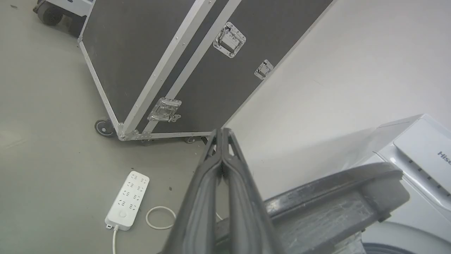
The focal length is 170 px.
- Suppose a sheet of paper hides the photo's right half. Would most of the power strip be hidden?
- no
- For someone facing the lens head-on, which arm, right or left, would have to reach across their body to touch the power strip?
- left
